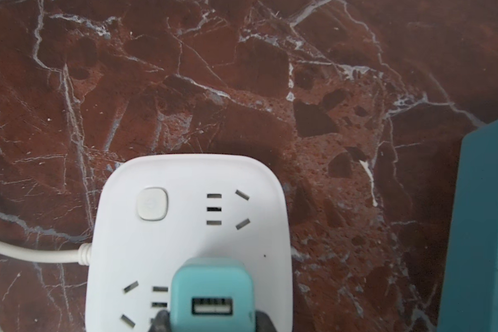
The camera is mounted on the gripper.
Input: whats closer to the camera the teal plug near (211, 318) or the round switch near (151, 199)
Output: The teal plug
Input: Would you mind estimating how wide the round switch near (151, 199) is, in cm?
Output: 1.6 centimetres
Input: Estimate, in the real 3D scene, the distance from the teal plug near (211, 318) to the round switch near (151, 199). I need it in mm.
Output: 72 millimetres
